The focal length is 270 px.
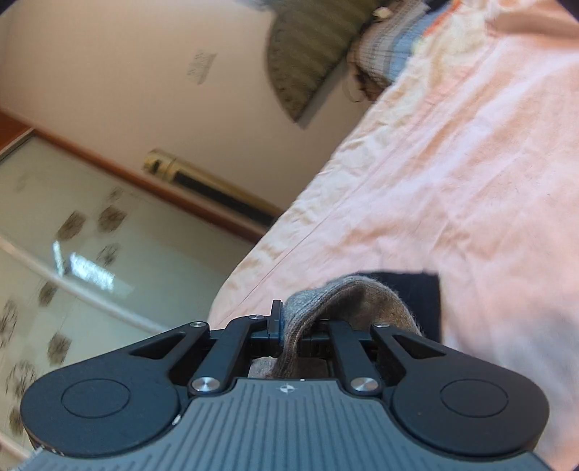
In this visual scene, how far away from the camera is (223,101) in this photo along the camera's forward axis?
110.3 cm

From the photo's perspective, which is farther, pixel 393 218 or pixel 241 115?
pixel 241 115

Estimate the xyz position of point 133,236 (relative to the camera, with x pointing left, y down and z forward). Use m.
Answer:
(0.778, -0.030, 1.218)

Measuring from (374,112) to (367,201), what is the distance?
190 millimetres

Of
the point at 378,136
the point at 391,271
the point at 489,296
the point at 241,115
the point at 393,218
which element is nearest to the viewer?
the point at 489,296

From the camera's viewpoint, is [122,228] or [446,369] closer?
[446,369]

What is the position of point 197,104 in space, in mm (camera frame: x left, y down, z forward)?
(424, -657, 1110)

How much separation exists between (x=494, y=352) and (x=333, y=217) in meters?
0.280

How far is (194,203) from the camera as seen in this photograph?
150.7cm

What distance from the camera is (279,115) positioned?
3.718 ft

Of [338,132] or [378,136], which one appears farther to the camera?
[338,132]

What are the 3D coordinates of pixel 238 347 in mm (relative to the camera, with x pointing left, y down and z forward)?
(14, 31, 74)

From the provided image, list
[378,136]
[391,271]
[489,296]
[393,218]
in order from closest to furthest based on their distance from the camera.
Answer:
[489,296] → [391,271] → [393,218] → [378,136]

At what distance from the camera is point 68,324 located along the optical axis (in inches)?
30.05

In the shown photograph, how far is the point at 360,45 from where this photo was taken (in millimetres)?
733

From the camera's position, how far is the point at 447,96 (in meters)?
0.218

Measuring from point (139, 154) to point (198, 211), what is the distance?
1.618ft

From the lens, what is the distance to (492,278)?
124 millimetres

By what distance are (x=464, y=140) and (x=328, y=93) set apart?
1.026m

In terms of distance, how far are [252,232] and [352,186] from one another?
1.311 metres

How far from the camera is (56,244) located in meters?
0.915

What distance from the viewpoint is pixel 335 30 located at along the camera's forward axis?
32.26 inches

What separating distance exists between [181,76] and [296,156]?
69.7 cm
